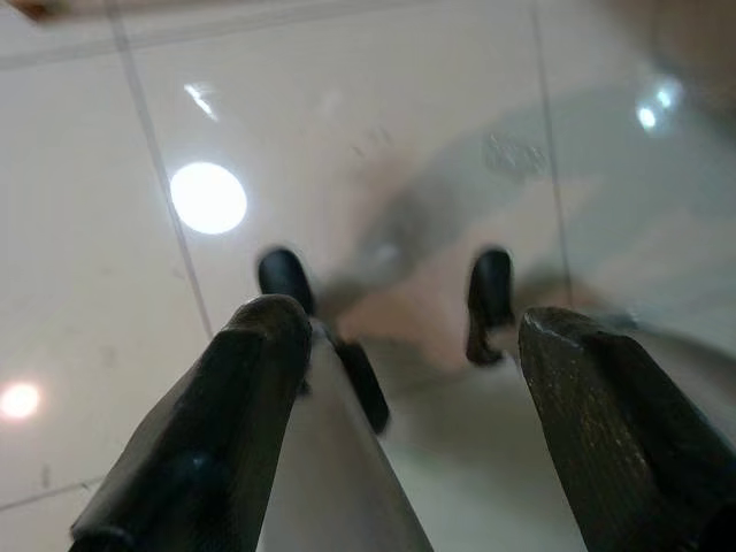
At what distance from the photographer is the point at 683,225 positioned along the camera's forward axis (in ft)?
2.695

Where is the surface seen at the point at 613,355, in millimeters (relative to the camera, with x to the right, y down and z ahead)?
(37, 13, 73)

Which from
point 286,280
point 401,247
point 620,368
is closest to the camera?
point 620,368

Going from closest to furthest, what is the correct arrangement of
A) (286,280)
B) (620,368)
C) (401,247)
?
(620,368) < (286,280) < (401,247)

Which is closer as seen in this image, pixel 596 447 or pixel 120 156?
pixel 596 447

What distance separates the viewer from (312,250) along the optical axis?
2.137 ft

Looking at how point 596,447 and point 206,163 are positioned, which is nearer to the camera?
point 596,447

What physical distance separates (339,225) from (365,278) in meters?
0.083

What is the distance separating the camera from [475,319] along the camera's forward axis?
1.975ft

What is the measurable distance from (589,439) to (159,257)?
63.7cm

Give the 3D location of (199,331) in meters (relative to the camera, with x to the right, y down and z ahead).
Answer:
(-0.240, 0.078, 0.644)

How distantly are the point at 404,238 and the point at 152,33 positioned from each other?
0.417 metres

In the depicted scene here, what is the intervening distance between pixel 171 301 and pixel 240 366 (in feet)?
2.027

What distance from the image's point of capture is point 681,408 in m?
0.064

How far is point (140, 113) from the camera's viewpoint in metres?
0.597

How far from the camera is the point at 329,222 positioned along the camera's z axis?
2.130ft

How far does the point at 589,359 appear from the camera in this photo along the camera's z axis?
7.4 centimetres

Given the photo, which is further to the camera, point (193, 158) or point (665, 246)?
point (665, 246)

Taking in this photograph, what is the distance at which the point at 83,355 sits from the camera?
615mm

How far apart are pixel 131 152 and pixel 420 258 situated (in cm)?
41.1

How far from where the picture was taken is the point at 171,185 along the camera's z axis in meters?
0.610

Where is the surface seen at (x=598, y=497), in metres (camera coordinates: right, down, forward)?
(0.035, 0.034, 0.072)

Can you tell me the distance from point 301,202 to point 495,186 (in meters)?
0.281
